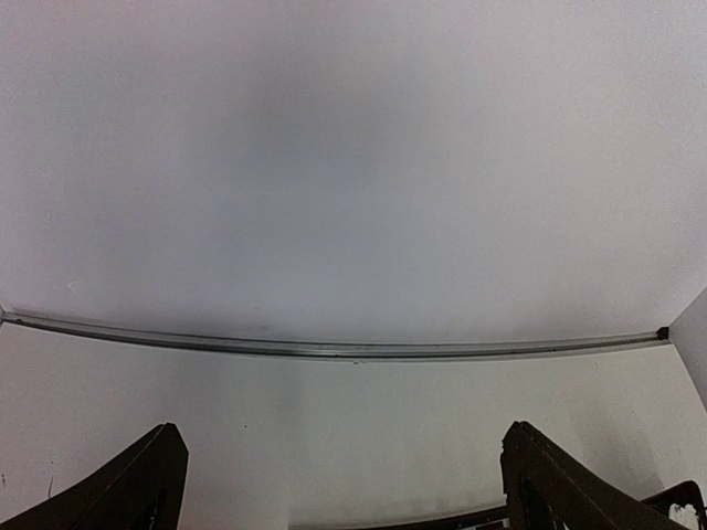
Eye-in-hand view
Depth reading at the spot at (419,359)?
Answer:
44.4 cm
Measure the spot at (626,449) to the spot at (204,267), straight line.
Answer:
58.0 cm
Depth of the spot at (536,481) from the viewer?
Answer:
7.2 cm
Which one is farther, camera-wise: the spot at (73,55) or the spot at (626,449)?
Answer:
the spot at (626,449)
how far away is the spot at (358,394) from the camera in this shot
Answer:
39.4 cm
